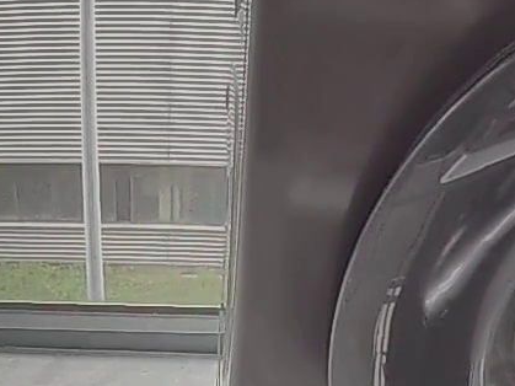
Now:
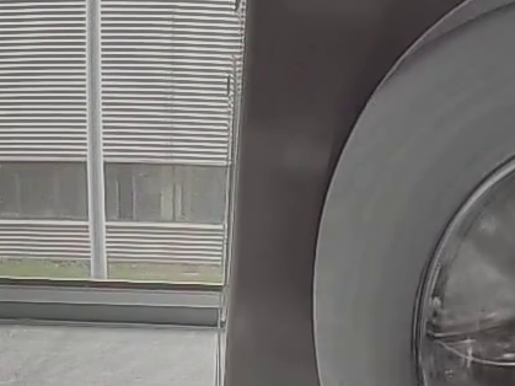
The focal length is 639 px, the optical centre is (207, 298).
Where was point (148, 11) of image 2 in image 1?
[144, 11]
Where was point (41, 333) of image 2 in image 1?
[28, 362]
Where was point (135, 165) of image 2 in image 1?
[132, 166]
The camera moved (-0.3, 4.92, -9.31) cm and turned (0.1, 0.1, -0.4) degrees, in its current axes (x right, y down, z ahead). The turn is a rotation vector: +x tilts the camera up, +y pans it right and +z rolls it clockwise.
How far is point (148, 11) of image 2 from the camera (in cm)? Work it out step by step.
Same point in image 1: (144, 11)
Lens distortion: too large to triangulate
Depth ≈ 110.9 cm
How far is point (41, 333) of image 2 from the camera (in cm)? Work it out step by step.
Same point in image 1: (28, 362)
Lens distortion: small
With the camera's turn undone = (28, 362) rotated by (-0.1, -0.1, 0.4) degrees = (26, 362)
Shift in y = 362 - 333 = 29 px
Pixels from centre = 362 - 298 = 64 px
Depth = (focal length · move down - pixels from centre · move ahead) / shift = (639 · 4.92 - 64 · (-9.31)) / 29 = (3143.88 - (-595.84)) / 29 = 3739.72 / 29 = 129.0 cm
